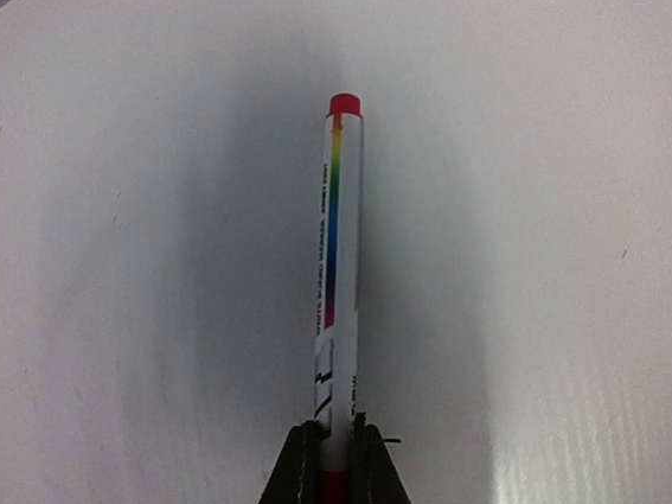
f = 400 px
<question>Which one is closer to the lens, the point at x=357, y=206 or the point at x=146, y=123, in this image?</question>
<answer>The nearer to the camera, of the point at x=357, y=206 and the point at x=146, y=123, is the point at x=357, y=206.</answer>
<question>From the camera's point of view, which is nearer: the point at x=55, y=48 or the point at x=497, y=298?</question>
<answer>Of the point at x=55, y=48 and the point at x=497, y=298, the shallower in depth is the point at x=497, y=298.</answer>
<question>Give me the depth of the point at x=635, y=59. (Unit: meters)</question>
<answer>The camera sees the point at x=635, y=59 at a depth of 0.104 m.</answer>
